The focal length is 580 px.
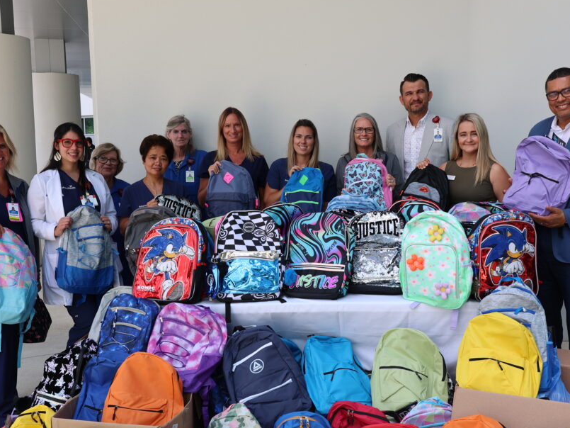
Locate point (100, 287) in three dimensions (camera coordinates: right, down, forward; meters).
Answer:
(-1.15, 0.46, 3.66)

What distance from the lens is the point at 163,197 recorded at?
3912mm

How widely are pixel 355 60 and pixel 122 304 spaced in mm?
3484

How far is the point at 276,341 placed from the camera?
292cm

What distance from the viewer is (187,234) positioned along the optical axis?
3.23m

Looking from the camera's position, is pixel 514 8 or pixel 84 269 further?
pixel 514 8

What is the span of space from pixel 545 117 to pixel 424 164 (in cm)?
150

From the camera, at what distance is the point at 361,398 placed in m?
2.88

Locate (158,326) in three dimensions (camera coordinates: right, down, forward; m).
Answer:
(-0.64, 0.57, 2.97)

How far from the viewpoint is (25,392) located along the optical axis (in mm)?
3914

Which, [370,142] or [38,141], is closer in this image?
[370,142]

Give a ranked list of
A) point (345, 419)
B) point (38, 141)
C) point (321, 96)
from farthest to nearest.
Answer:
point (38, 141) → point (321, 96) → point (345, 419)

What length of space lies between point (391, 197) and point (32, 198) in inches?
94.3

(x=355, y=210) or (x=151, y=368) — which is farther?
(x=355, y=210)

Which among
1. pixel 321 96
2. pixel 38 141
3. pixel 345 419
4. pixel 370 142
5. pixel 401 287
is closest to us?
pixel 345 419

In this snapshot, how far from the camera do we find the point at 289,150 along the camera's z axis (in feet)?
14.9

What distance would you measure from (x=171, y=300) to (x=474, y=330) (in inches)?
62.2

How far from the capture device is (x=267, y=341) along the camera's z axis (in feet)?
9.55

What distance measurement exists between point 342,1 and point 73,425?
14.5 ft

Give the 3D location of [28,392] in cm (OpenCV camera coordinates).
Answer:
(-171, 119, 390)

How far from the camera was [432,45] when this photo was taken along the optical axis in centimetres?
547

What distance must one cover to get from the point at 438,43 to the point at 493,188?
233 cm

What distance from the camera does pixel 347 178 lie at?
4097 mm
